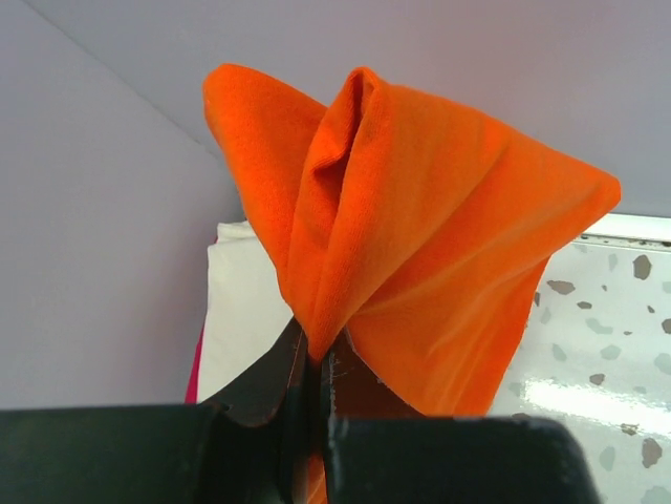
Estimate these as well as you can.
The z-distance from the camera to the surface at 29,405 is 30.3 cm.
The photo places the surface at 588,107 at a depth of 22.1 cm.
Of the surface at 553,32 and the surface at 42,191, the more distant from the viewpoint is the surface at 42,191.
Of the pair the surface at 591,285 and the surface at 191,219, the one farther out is the surface at 191,219.
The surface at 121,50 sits 29.2 cm from the camera.
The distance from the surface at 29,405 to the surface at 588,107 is 42.5 cm.
